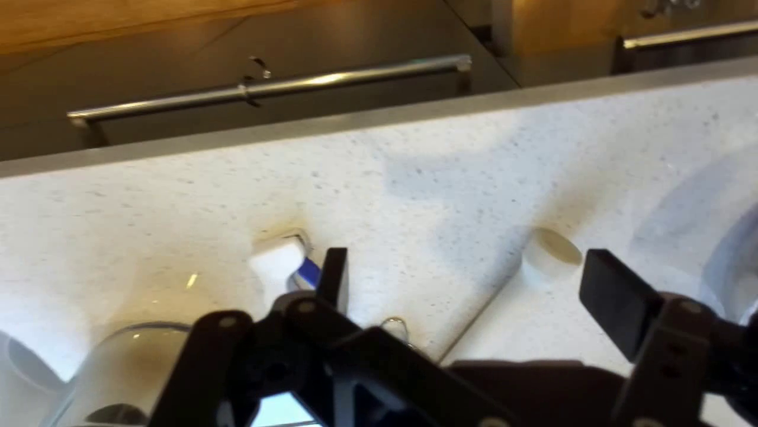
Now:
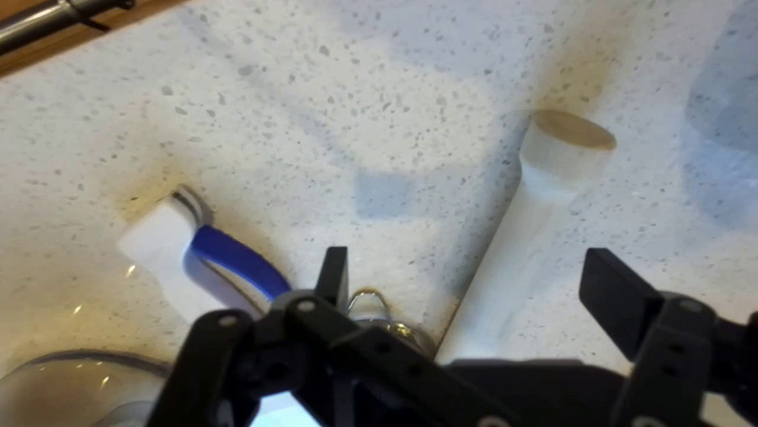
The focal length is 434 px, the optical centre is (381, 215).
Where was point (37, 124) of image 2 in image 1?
[225, 177]
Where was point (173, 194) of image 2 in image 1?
[296, 235]
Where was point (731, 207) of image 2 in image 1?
hidden
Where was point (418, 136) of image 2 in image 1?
[460, 228]
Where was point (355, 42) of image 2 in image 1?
[438, 170]
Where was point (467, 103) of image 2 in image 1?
[496, 215]
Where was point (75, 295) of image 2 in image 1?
[193, 284]
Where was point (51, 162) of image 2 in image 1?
[222, 200]
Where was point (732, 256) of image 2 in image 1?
hidden
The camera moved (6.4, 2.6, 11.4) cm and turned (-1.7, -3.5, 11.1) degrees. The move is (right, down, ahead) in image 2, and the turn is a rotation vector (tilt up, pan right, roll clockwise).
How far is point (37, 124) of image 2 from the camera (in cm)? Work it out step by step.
Match in image 1: (225, 177)
Lens distortion: small
Corrected for the turn = (225, 177) rotated by (1.7, 3.5, -11.1) degrees = (248, 193)
Parallax in x = 248 - 37 = 211 px
Pixels from centre = 248 - 381 = -133 px
Depth = (focal length · move right - pixels from centre · move ahead) / parallax = (434 · 6.4 - (-133) · 11.4) / 211 = (2777.6 - (-1516.2)) / 211 = 4293.8 / 211 = 20.3 cm
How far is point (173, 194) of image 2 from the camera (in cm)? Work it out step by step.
Match in image 1: (296, 235)
Lens distortion: small
Corrected for the turn = (296, 235) rotated by (1.7, 3.5, -11.1) degrees = (327, 235)
Parallax in x = 327 - 173 = 154 px
Pixels from centre = 327 - 381 = -54 px
Depth = (focal length · move right - pixels from centre · move ahead) / parallax = (434 · 6.4 - (-54) · 11.4) / 154 = (2777.6 - (-615.6)) / 154 = 3393.2 / 154 = 22.0 cm
